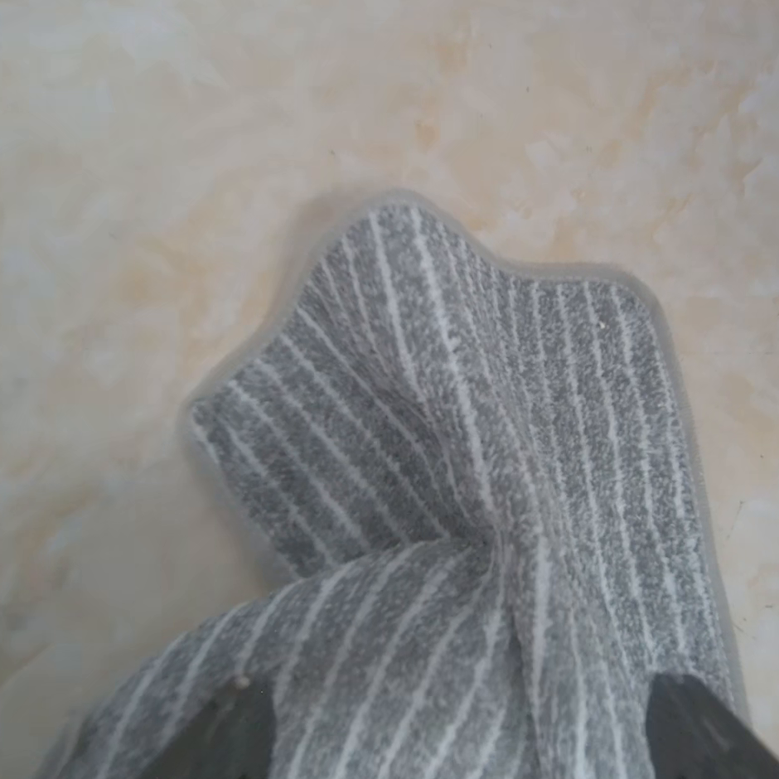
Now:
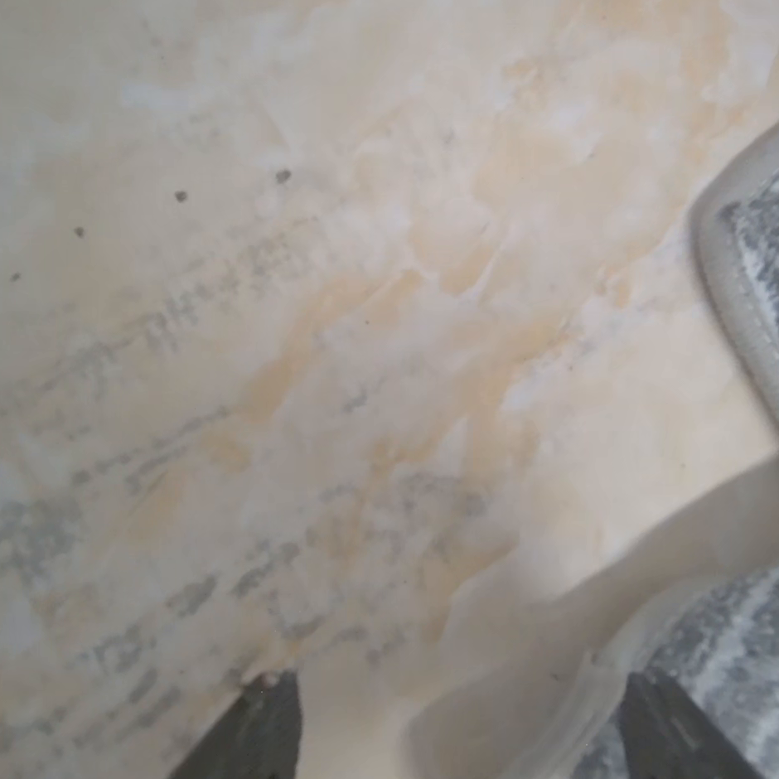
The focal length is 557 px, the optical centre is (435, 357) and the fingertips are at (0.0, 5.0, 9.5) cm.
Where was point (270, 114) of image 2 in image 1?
out of view
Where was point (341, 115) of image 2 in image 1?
out of view
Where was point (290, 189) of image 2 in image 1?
out of view
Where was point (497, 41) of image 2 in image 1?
[57, 320]
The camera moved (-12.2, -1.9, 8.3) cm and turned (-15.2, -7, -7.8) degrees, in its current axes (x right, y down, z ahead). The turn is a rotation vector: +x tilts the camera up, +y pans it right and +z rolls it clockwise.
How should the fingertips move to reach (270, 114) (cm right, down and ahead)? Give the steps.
Same point in image 1: out of view, so can't triangulate
Depth by eye ~ 12.3 cm
Right of the camera ~ -3.7 cm
Down from the camera ~ -5.0 cm
Offset = (right, down, depth) - fingertips = (-3.7, -5.0, 12.3) - (0.0, 5.0, 9.5) = (-3.7, -10.0, 2.8) cm
If I closed now, would that point be between the fingertips? no
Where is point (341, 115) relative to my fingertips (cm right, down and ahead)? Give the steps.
Same point in image 1: out of view, so can't triangulate
Depth by eye ~ 12.4 cm
Right of the camera ~ -2.1 cm
Down from the camera ~ -5.0 cm
Offset = (right, down, depth) - fingertips = (-2.1, -5.0, 12.4) - (0.0, 5.0, 9.5) = (-2.1, -10.0, 2.9) cm
If I closed now, would that point be between the fingertips? no
